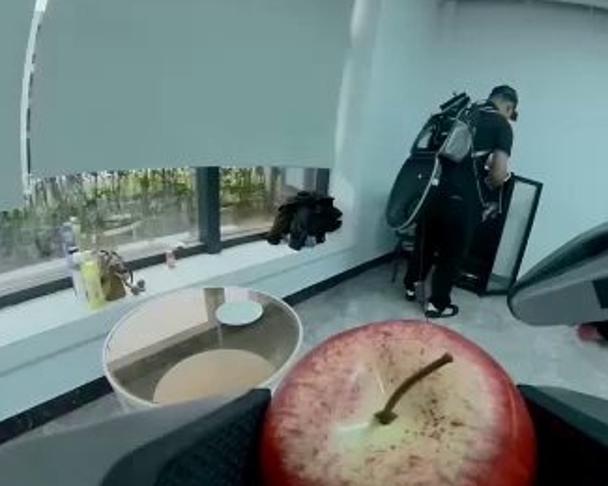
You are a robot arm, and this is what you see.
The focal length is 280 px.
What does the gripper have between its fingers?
A red and yellowish apple.
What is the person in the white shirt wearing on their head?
A dark cap, but the shirt is black.
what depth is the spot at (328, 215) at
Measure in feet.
I'd estimate 7.4 feet.
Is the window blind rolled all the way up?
No, the blind is pulled down over much of the window.
